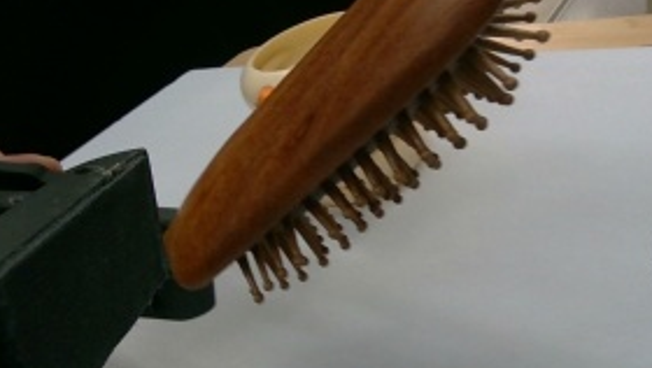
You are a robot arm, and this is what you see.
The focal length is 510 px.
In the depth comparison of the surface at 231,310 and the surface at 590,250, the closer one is the surface at 590,250.
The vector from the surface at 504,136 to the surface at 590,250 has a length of 4.7 inches.
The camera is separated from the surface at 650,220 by 9.2 inches.
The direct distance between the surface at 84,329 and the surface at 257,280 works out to 9.4 inches.
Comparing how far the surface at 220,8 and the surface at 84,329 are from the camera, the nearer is the surface at 84,329.
